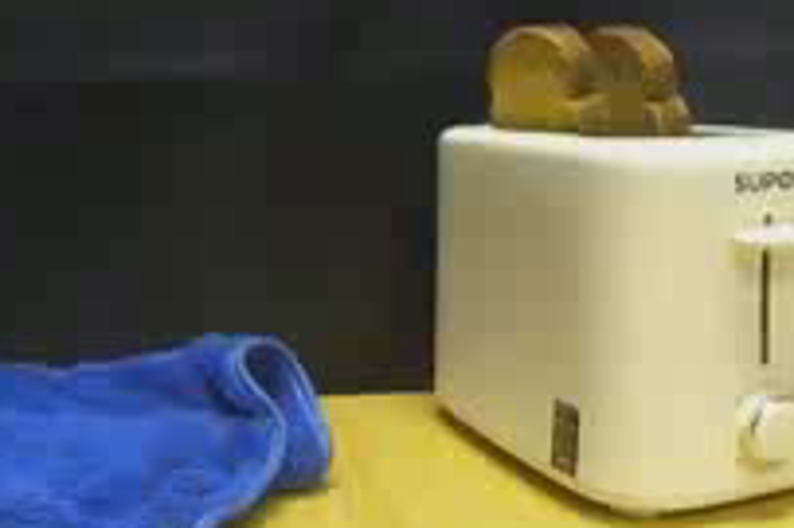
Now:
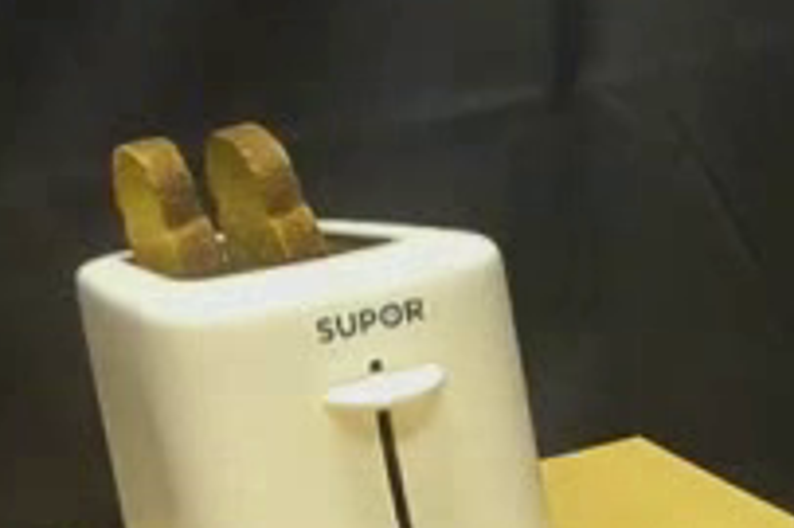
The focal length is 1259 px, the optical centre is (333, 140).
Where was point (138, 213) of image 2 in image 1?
[522, 87]
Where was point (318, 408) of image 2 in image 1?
[723, 246]
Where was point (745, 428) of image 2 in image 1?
out of view
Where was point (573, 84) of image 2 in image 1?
out of view
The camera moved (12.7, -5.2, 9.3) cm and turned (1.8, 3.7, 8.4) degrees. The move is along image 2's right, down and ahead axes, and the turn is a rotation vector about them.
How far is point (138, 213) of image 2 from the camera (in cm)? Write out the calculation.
Same point in image 1: (522, 87)
Lens distortion: too large to triangulate
Estimated depth ~ 49.1 cm
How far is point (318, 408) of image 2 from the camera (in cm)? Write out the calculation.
Same point in image 1: (723, 246)
Lens distortion: too large to triangulate
Estimated depth ~ 37.5 cm
